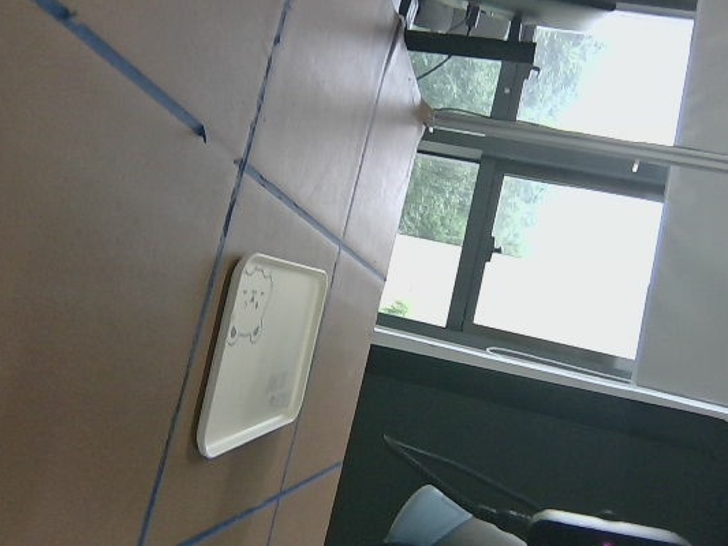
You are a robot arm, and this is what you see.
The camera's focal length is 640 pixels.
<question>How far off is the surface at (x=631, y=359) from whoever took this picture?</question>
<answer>It's roughly 8.5 feet from the lens.</answer>
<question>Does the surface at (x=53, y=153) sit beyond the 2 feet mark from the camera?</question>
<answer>No</answer>
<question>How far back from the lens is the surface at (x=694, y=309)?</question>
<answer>Roughly 8.0 feet from the viewpoint.</answer>
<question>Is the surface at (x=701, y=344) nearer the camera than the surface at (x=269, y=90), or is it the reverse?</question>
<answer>The surface at (x=269, y=90), it seems.</answer>
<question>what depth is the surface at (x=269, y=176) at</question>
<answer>Roughly 2.4 feet.</answer>
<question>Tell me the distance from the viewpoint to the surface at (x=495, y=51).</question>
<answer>It's 4.0 feet away.</answer>
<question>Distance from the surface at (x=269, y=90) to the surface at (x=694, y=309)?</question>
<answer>~7.5 feet</answer>
